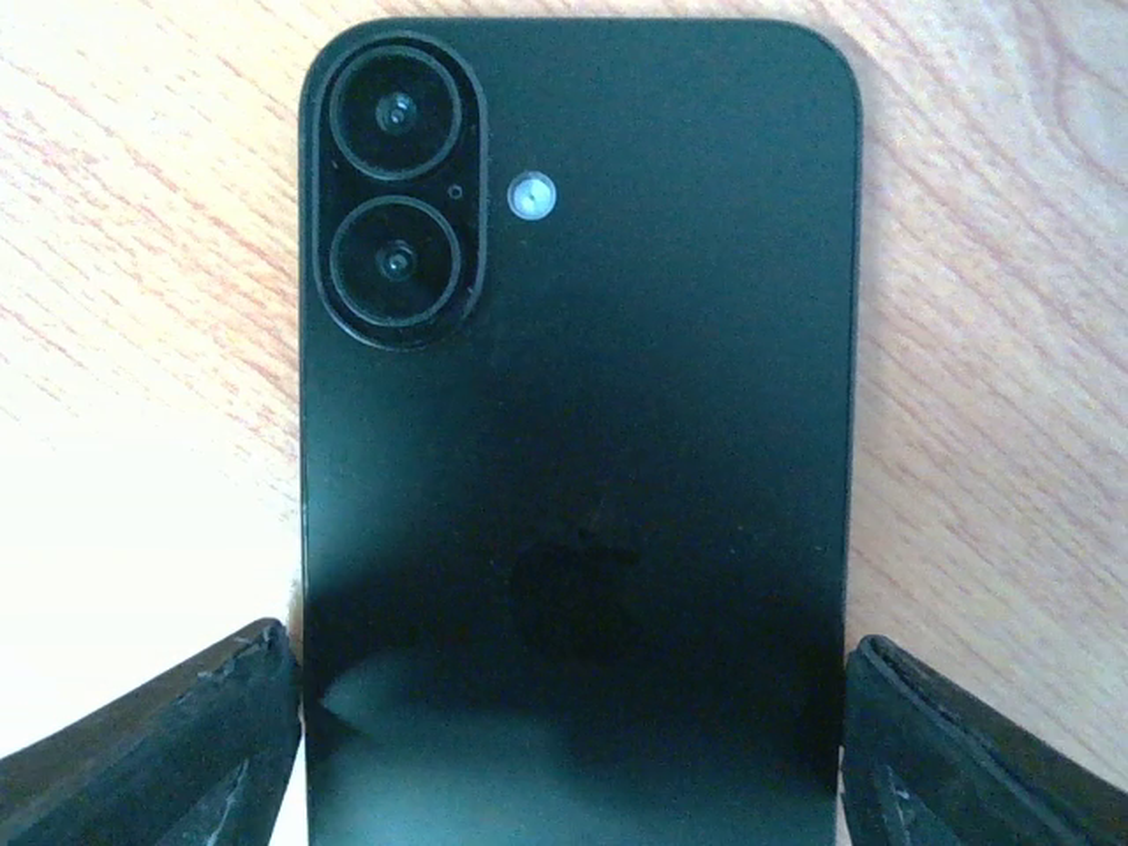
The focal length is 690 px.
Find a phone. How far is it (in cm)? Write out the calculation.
Position in the image: (582, 228)
Opposite edges: (302, 432), (850, 432)
Span in the image = 850 − 302 = 548 px
Real span ≈ 7.1 cm
Depth = focal length × real span / span in the image = 690 × 7.1 / 548 = 8.9 cm
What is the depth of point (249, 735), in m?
0.081
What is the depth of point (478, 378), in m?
0.088
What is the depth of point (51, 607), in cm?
9.7
